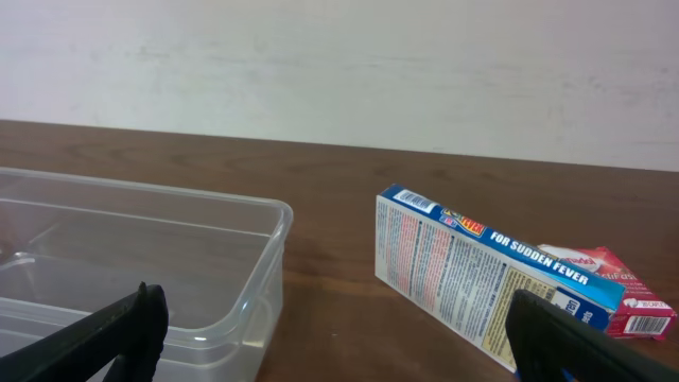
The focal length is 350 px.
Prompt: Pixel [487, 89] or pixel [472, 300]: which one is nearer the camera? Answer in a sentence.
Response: Of the two, pixel [487, 89] and pixel [472, 300], the one nearest the camera is pixel [472, 300].

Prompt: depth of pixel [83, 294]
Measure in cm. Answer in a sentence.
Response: The camera depth at pixel [83, 294] is 31.1 cm.

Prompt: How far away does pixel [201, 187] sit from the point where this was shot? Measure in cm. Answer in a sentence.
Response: Looking through the camera, pixel [201, 187] is about 48.2 cm away.

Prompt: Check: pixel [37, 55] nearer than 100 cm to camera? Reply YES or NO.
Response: YES.

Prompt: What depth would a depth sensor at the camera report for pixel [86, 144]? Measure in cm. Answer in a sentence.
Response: The depth of pixel [86, 144] is 59.9 cm.

